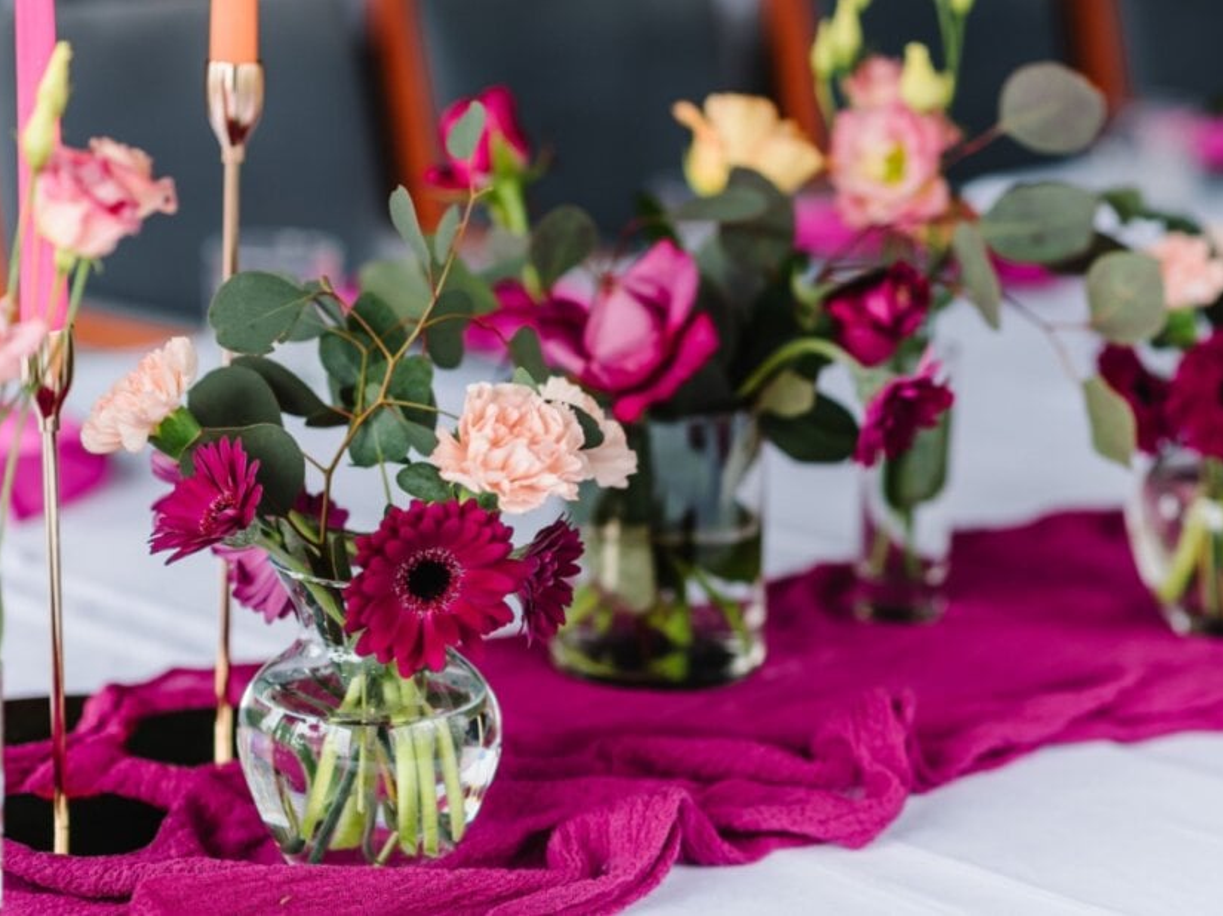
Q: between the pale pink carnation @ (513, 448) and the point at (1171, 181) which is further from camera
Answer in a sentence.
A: Of the pair the pale pink carnation @ (513, 448) and the point at (1171, 181), the one farther out is the point at (1171, 181).
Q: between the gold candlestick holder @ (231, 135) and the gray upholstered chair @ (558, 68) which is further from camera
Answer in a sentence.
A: Of the pair the gold candlestick holder @ (231, 135) and the gray upholstered chair @ (558, 68), the one farther out is the gray upholstered chair.
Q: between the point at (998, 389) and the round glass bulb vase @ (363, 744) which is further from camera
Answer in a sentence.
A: Of the pair the point at (998, 389) and the round glass bulb vase @ (363, 744), the one farther out is the point at (998, 389).
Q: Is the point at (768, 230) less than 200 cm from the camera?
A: Yep
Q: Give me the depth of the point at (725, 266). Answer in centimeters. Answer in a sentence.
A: The range from the camera to the point at (725, 266) is 157.7 cm.
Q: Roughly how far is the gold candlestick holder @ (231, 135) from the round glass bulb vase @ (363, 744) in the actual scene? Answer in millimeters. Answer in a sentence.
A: The straight-line distance between the gold candlestick holder @ (231, 135) and the round glass bulb vase @ (363, 744) is 282 mm.
